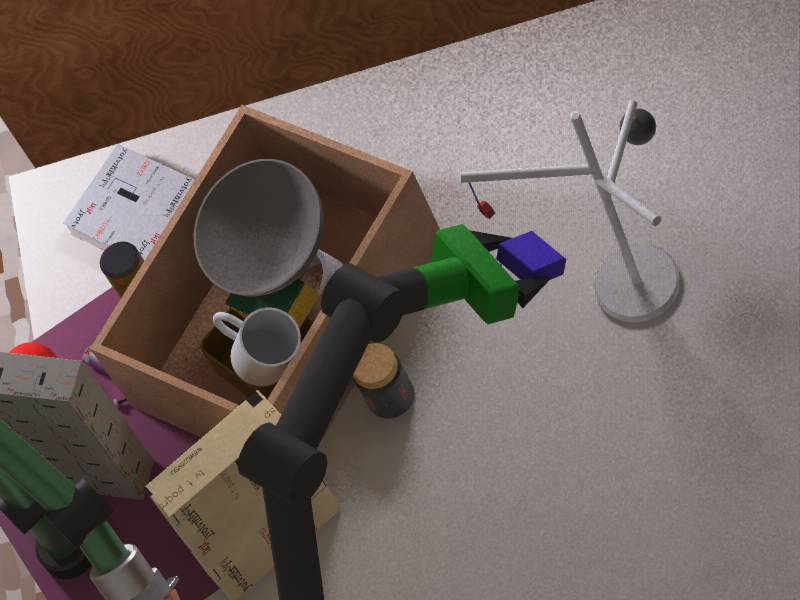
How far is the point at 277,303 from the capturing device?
13.318 feet

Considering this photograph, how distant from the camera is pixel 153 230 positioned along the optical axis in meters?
4.27

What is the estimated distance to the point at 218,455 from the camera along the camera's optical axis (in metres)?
3.81

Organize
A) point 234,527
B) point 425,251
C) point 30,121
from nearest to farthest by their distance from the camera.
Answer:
point 234,527
point 425,251
point 30,121

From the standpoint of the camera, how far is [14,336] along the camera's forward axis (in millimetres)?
5078

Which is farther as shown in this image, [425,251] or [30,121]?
[30,121]

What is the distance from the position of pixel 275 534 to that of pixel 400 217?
0.64m

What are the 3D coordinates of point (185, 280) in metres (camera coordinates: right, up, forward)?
(-0.277, 0.025, 4.172)

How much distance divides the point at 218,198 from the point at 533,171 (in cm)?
48.7

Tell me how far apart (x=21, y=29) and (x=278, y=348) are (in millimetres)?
624

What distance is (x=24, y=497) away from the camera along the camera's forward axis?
12.872 ft

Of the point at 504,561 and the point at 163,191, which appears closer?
the point at 504,561

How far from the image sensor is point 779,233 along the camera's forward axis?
408.4 centimetres

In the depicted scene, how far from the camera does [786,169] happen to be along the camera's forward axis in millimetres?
4123

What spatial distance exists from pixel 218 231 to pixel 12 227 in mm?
1129

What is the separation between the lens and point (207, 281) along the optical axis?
422.4 centimetres

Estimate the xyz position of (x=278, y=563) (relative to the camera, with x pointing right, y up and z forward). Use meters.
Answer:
(-0.135, -0.294, 3.606)
